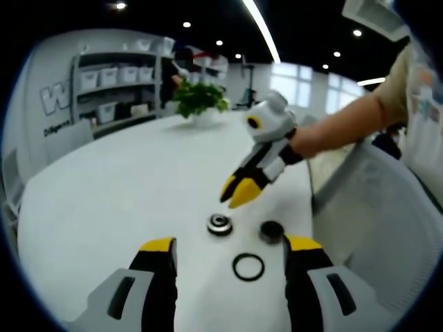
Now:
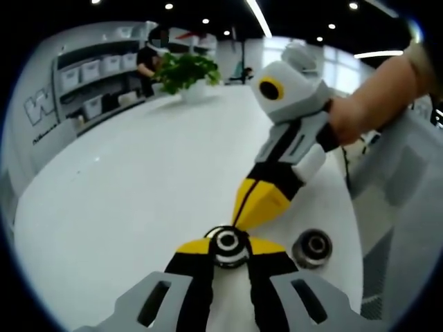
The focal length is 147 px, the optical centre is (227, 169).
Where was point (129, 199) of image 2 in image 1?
[156, 195]
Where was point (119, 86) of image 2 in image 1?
[132, 97]
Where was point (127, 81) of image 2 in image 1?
[141, 94]
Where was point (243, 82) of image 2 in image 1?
[248, 107]
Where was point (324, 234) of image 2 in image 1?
[279, 223]
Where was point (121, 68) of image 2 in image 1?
[137, 80]
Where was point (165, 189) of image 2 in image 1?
[182, 191]
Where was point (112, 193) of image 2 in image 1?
[141, 190]
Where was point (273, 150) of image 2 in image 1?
moved
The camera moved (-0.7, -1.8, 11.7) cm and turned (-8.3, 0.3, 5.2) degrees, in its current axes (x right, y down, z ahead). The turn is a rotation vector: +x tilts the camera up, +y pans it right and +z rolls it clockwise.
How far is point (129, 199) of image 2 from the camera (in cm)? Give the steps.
Same point in image 1: (156, 195)
Lens distortion: too large to triangulate
Estimated depth ≈ 18.4 cm
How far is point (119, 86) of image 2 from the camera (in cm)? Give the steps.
Same point in image 1: (132, 97)
Lens distortion: too large to triangulate
Estimated depth ≈ 169.1 cm
